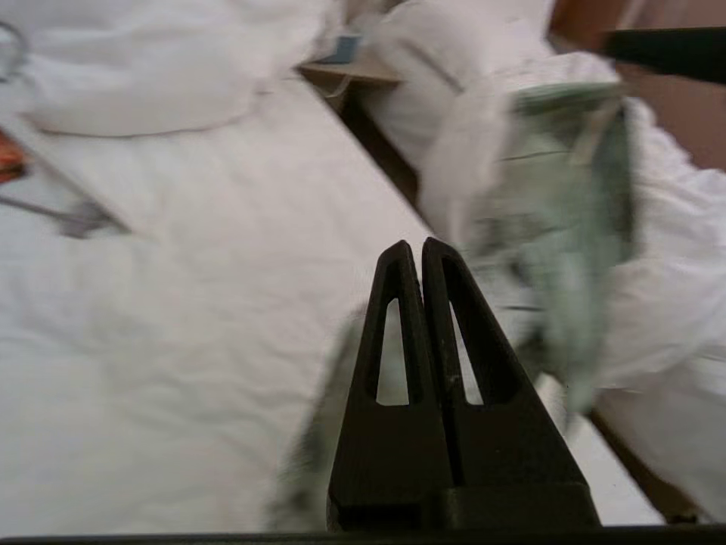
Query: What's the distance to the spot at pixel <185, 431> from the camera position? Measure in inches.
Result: 18.8 in.
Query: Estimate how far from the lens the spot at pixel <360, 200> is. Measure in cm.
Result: About 88.7 cm.
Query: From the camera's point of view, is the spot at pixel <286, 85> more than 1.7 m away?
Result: no
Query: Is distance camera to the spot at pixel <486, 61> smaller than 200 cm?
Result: yes
